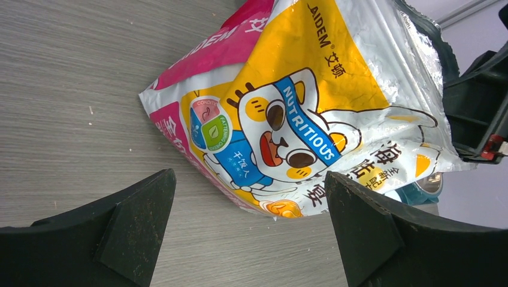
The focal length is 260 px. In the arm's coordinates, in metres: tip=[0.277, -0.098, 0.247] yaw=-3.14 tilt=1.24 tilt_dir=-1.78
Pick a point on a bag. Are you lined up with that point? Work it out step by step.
Bag: at (301, 97)
Where the gripper would land if lowered straight down: (156, 204)
Gap right in the image: about 0.047 m
Gap up in the image: about 0.065 m
Image right, in the arm's axes = (cos(yaw), sin(yaw)) = (cos(-3.14), sin(-3.14)) = (-1.000, -0.002)
Image up, in the arm's axes = (-sin(yaw), cos(yaw)) = (0.002, -1.000)
Move = gap right * image right + gap up * image up = 0.047 * (-1.000, -0.002) + 0.065 * (0.002, -1.000) = (-0.047, -0.065) m
Goal = tip + move = (0.277, -0.098) + (-0.047, -0.065) = (0.230, -0.163) m
Distance to move = sqrt((-0.047)^2 + (-0.065)^2) = 0.080 m
Lined up (within 0.02 m)? 0.080 >= 0.02, so no
